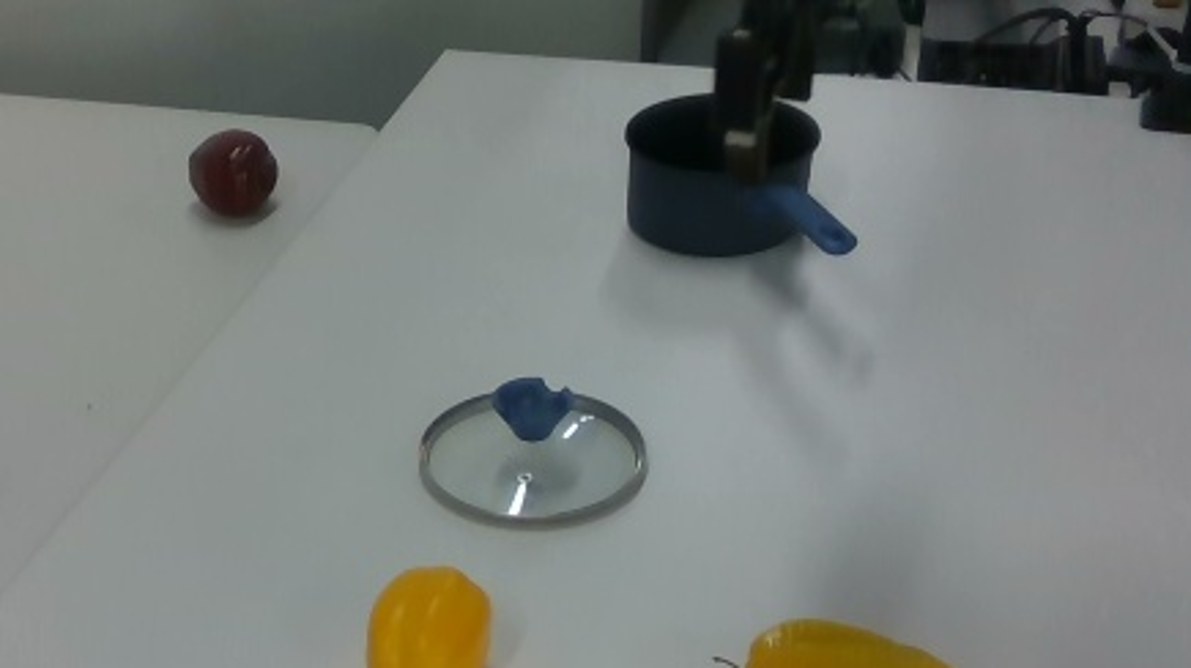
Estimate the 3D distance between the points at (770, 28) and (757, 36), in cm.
1.0
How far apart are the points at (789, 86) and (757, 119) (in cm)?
10.4
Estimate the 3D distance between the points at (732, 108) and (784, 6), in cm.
6.4
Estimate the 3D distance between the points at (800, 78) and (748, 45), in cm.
13.6
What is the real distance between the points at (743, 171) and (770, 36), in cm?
8.4
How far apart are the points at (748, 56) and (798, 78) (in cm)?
13.6
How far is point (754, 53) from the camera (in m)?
0.945
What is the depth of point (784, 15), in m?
0.974
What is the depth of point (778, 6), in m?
0.964
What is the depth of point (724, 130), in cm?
98.2
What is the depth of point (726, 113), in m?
0.987
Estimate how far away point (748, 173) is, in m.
1.015
